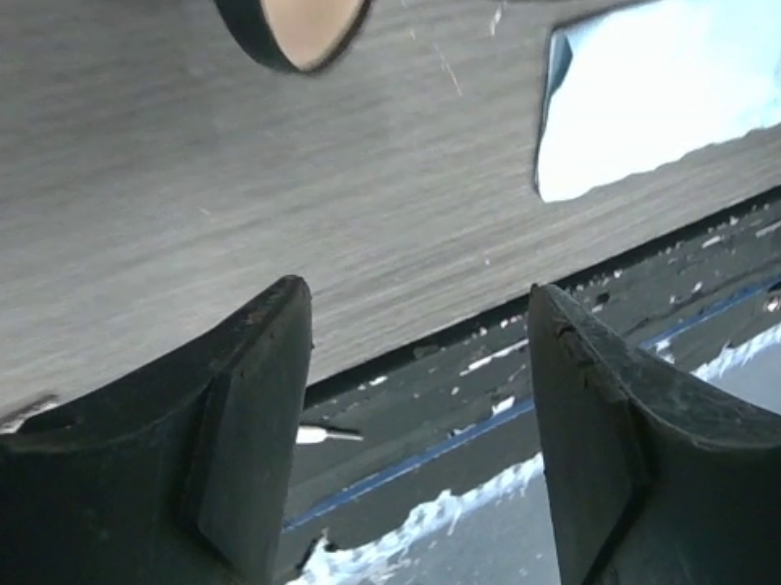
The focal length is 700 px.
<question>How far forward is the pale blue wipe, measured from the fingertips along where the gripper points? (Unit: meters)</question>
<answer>0.112 metres</answer>
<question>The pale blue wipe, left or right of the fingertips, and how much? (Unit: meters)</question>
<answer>0.091 metres right</answer>
